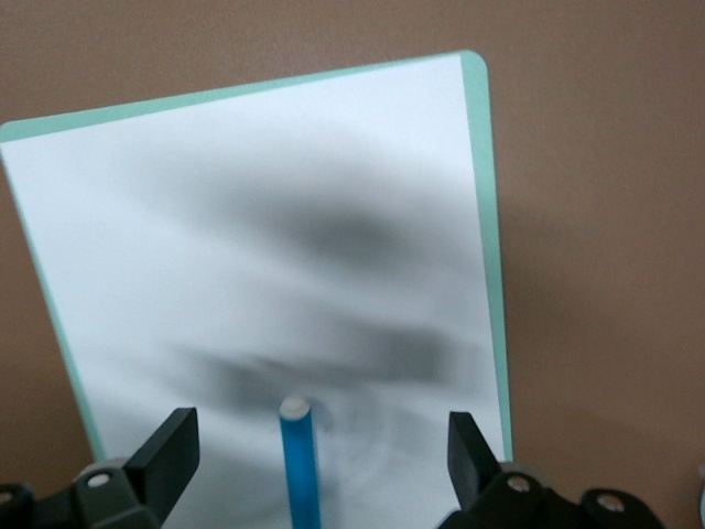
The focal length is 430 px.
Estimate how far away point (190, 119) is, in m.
0.189
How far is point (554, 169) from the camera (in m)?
0.191
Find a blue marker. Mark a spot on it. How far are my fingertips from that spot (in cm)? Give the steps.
Where the fingertips would meet: at (327, 421), depth ≈ 16.4 cm
Blue marker: at (297, 462), depth ≈ 20.8 cm
Forward = object depth - fingertip depth = 20.8 - 16.4 = 4.4 cm
Right of the fingertips ≈ -1.7 cm
Down from the fingertips ≈ 3.6 cm
Straight-line distance = √(forward² + right² + down²) = √(4.4² + (-1.7)² + 3.6²) = 5.9 cm
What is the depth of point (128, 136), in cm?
19.2
